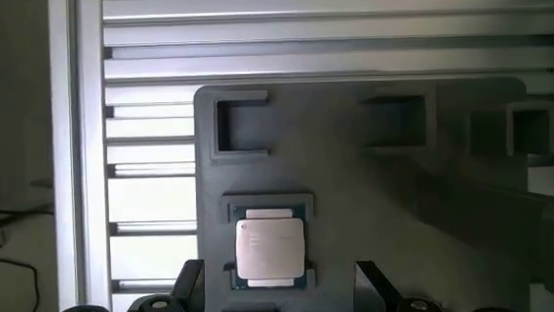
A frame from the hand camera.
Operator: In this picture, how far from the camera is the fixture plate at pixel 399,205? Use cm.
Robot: 25 centimetres
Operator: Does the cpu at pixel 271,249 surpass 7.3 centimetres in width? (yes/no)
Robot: no
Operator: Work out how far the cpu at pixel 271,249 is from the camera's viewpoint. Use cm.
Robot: 24 centimetres
